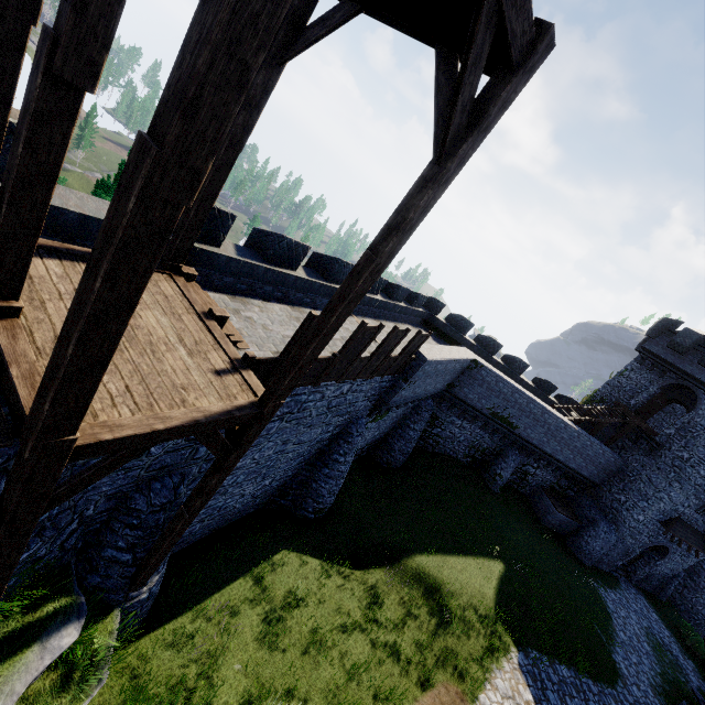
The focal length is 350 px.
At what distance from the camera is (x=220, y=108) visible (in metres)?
2.22

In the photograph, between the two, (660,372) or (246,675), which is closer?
(246,675)

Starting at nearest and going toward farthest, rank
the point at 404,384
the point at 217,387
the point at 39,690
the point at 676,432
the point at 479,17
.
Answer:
the point at 479,17, the point at 217,387, the point at 39,690, the point at 404,384, the point at 676,432

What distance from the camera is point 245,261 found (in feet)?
31.4

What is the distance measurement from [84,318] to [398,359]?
34.4ft

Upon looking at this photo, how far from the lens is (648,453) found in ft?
83.6

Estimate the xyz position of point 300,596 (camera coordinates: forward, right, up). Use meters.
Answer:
(11.45, -1.70, -7.92)

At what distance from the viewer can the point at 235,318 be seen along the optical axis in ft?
29.5

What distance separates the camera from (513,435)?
24.0m

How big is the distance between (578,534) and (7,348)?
107 feet

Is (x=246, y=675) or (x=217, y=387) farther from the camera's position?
(x=246, y=675)

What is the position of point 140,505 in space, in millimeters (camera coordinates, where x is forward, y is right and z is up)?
(7305, -4394, -3162)

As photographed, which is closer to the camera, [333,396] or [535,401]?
[333,396]

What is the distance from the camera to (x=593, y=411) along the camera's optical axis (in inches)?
1022

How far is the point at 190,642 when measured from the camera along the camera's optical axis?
9.41 m

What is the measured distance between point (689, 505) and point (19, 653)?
34050 mm

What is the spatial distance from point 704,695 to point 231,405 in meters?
28.3

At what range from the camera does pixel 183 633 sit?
9.34 m

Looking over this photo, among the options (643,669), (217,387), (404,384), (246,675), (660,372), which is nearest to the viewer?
(217,387)

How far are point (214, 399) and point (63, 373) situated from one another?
2.56m

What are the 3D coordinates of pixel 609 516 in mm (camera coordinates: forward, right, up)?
(25625, 18698, -11892)

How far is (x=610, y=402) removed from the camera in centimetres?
2958

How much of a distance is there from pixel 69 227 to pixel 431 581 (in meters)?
17.3
